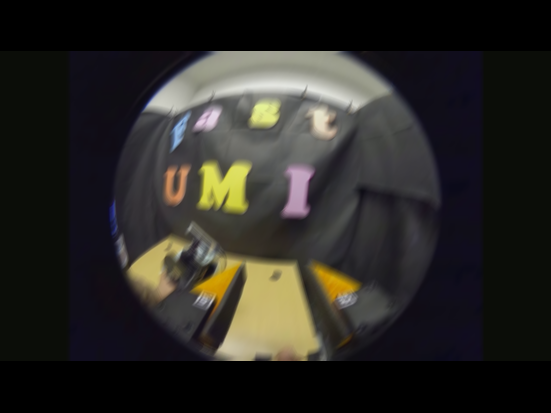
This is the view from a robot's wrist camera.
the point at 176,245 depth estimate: 91.7 centimetres
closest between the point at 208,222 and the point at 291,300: the point at 291,300
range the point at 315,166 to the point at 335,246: 62.1 centimetres
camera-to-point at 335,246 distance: 91.4 centimetres
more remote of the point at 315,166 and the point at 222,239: the point at 222,239
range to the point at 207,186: 80.4 centimetres
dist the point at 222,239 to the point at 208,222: 16.1 centimetres
